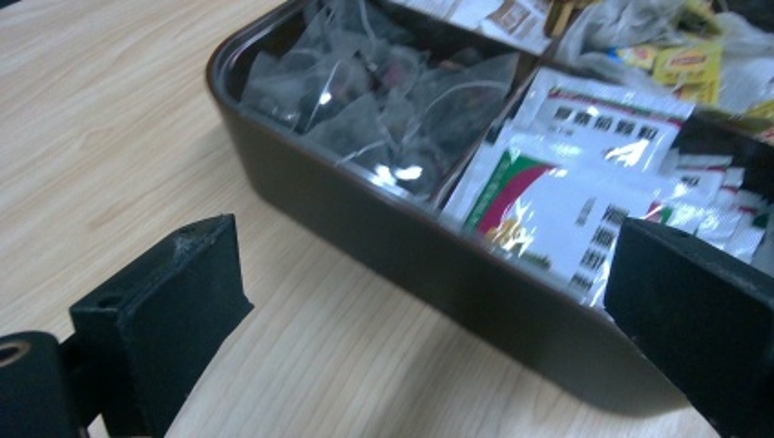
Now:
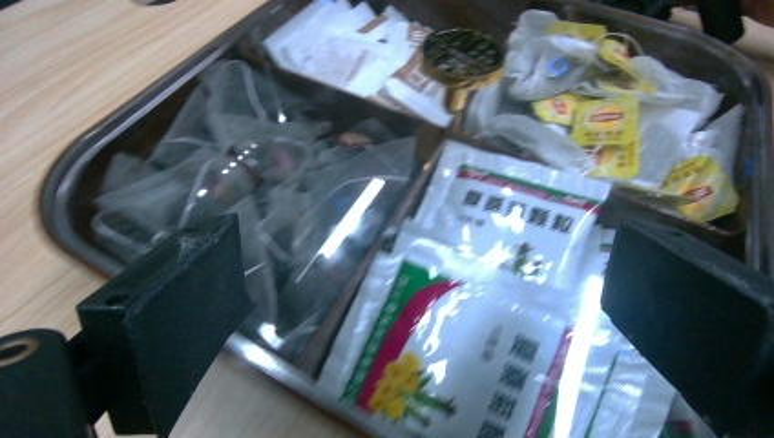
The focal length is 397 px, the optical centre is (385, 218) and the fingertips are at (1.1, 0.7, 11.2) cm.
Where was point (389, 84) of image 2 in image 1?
[485, 24]
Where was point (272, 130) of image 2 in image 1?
[384, 49]
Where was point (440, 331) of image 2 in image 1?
[538, 203]
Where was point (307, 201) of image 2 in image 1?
[414, 108]
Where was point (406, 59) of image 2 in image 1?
[497, 7]
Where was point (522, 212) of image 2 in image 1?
[610, 123]
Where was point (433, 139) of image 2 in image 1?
[528, 65]
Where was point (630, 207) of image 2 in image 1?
[710, 129]
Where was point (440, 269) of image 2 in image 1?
[538, 156]
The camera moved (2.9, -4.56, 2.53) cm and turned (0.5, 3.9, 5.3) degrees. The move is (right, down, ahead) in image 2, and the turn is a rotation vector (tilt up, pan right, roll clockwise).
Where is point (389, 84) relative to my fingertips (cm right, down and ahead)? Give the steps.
Match in image 1: (485, 24)
Lens distortion: small
Without the rotation = (485, 24) rotated by (-0.5, -3.9, -5.3) degrees = (439, 24)
Parallax in y = 24 - 84 = -60 px
Pixels from centre = 24 - 218 = -194 px
Depth = (focal length · move down - pixels from centre · move ahead) / parallax = (397 · (-4.56) - (-194) · 2.53) / (-60) = (-1810.32 - (-490.82)) / (-60) = -1319.5 / (-60) = 22.0 cm
Right of the camera = (x - centre x) · depth / focal length = (389 - 385) · 22.0 / 397 = 0.2 cm
Down from the camera = (y - centre y) · depth / focal length = (84 - 218) · 22.0 / 397 = -7.4 cm
Offset = (right, down, depth) - fingertips = (0.2, -7.4, 22.0) - (1.1, 0.7, 11.2) = (-0.9, -8.1, 10.8) cm
Between the fingers? no
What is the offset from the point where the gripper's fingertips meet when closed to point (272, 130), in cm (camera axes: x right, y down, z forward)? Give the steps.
Match in image 1: (384, 49)
Lens distortion: small
Without the rotation = (384, 49) rotated by (-0.5, -3.9, -5.3) degrees = (342, 55)
Parallax in y = 55 - 130 = -75 px
Pixels from centre = 55 - 218 = -163 px
Depth = (focal length · move down - pixels from centre · move ahead) / parallax = (397 · (-4.56) - (-163) · 2.53) / (-75) = (-1810.32 - (-412.39)) / (-75) = -1397.93 / (-75) = 18.6 cm
Right of the camera = (x - centre x) · depth / focal length = (272 - 385) · 18.6 / 397 = -5.3 cm
Down from the camera = (y - centre y) · depth / focal length = (130 - 218) · 18.6 / 397 = -4.1 cm
Offset = (right, down, depth) - fingertips = (-5.3, -4.1, 18.6) - (1.1, 0.7, 11.2) = (-6.4, -4.8, 7.4) cm
Between the fingers? no
